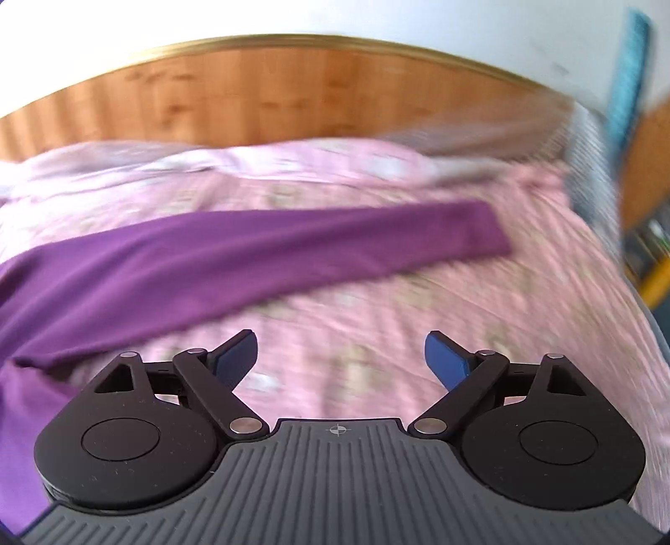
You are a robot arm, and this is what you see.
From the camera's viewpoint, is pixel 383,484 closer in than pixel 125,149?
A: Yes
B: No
A
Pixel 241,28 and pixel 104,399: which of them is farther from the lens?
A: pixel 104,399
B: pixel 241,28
B
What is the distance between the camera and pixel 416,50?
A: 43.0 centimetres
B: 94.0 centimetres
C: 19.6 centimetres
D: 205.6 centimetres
A
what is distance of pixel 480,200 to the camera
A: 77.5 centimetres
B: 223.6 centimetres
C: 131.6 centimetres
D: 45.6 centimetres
D
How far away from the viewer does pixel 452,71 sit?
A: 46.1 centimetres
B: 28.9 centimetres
A
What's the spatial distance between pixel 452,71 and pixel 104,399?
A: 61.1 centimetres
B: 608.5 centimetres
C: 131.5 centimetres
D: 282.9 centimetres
A
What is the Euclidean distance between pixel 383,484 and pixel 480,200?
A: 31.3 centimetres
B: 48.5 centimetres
B
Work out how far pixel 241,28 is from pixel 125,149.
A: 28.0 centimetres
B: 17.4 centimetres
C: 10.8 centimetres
A
